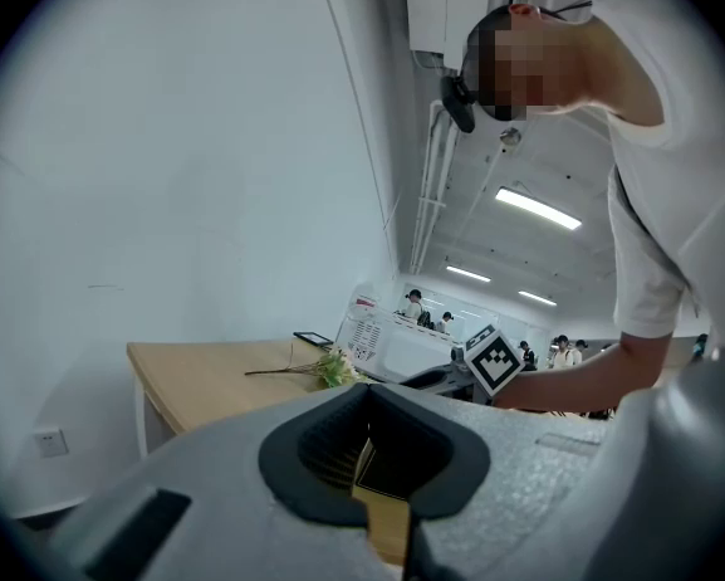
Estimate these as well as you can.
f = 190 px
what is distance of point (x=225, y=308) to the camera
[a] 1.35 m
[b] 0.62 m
[b] 0.62 m
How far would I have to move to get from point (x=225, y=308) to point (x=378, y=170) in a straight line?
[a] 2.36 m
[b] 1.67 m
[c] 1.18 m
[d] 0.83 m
[b] 1.67 m
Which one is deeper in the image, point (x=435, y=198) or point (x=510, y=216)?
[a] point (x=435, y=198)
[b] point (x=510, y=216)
[b] point (x=510, y=216)
